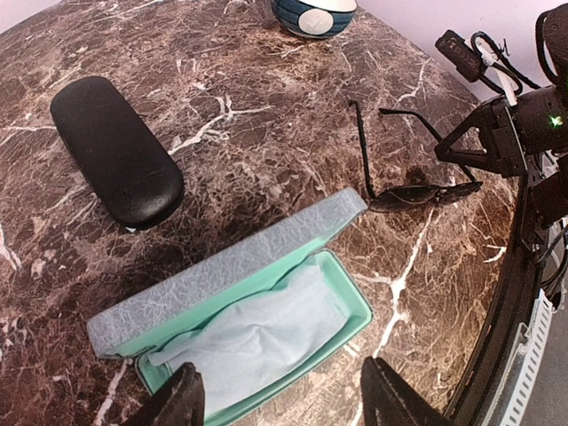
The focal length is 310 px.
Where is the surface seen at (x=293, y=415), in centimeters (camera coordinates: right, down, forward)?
(1.2, 14.1, 18.2)

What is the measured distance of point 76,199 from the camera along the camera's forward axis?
0.207m

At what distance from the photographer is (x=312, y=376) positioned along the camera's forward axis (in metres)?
0.197

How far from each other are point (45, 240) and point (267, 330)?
0.181 meters

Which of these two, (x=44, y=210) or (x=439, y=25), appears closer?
(x=44, y=210)

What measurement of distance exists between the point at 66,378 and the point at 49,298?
5.9cm

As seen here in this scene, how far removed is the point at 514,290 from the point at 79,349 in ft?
1.410

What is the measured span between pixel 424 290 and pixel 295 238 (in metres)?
0.170

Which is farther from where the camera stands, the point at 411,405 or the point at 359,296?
the point at 359,296

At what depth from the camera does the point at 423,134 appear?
337 mm

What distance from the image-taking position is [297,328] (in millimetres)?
202

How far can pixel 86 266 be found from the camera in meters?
0.190

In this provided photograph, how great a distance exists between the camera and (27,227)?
0.187 m

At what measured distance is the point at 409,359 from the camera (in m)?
0.217

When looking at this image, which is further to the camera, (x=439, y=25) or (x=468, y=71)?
(x=439, y=25)

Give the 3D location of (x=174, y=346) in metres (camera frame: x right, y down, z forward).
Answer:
(-0.061, 0.079, 0.165)

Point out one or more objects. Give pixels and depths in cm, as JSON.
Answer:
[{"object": "shut black oblong case", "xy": [115, 151], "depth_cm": 19.6}, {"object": "sunglasses", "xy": [417, 196], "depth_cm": 26.3}, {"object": "grey-blue case", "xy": [222, 271], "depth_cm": 13.0}]

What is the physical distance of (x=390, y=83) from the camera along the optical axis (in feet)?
1.195
